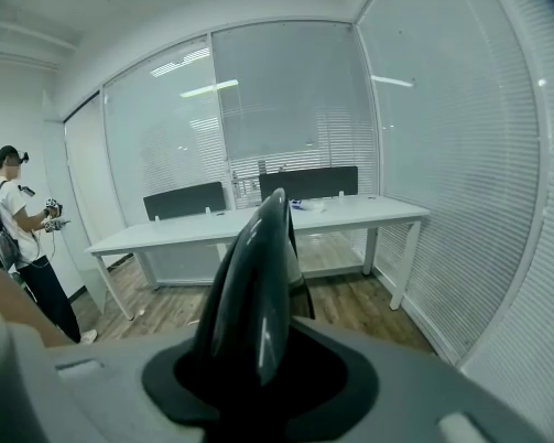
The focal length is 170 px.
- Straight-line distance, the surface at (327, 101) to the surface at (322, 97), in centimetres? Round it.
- Roughly 6 cm
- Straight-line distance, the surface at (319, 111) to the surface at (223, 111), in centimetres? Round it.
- Roughly 76 cm
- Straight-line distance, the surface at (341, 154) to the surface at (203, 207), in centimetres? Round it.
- Roughly 122 cm
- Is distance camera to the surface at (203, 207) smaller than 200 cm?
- Yes
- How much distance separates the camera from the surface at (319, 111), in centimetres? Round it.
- Roughly 118 cm
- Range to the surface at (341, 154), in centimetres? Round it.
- Roughly 128 cm
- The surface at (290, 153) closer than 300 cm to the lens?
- Yes
